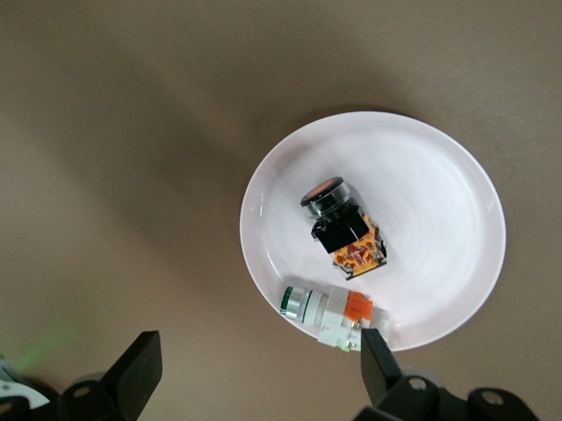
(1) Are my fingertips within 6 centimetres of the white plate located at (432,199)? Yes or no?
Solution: no
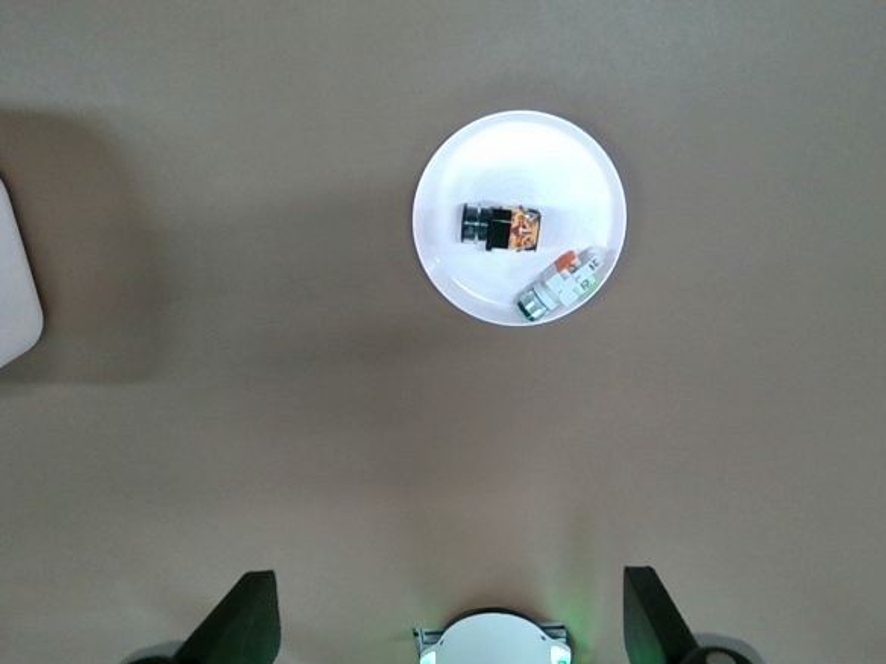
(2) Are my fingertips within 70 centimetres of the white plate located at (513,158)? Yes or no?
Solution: yes
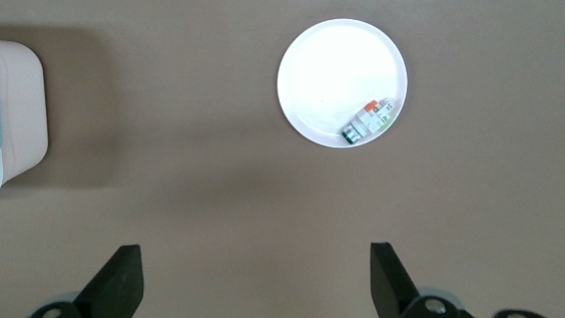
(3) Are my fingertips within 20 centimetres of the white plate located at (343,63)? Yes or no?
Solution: no
